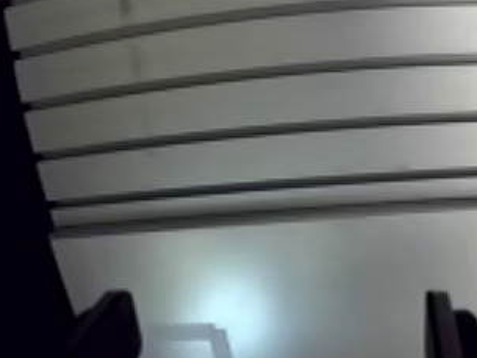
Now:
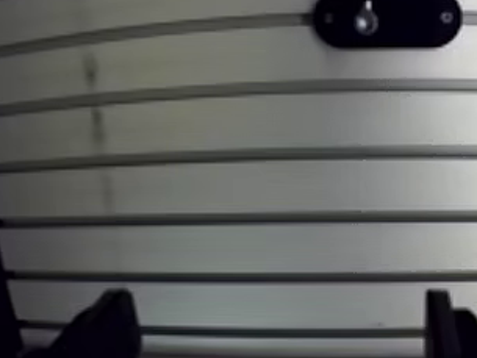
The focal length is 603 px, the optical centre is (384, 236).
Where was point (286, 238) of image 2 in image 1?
[311, 87]
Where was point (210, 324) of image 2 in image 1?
[239, 180]
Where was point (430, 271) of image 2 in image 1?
[449, 112]
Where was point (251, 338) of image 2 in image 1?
[279, 190]
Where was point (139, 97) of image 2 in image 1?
out of view
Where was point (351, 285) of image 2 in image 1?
[374, 129]
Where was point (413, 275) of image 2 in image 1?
[434, 116]
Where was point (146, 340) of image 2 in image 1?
[176, 203]
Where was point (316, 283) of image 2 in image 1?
[341, 130]
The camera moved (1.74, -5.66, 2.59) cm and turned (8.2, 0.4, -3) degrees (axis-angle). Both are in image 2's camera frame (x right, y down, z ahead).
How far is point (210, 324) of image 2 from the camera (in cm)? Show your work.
Match in image 1: (239, 180)
Lens distortion: too large to triangulate
Estimated depth ≈ 48.7 cm
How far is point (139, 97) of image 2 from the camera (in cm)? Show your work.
Match in image 1: out of view, so can't triangulate
Estimated depth ≈ 43.0 cm
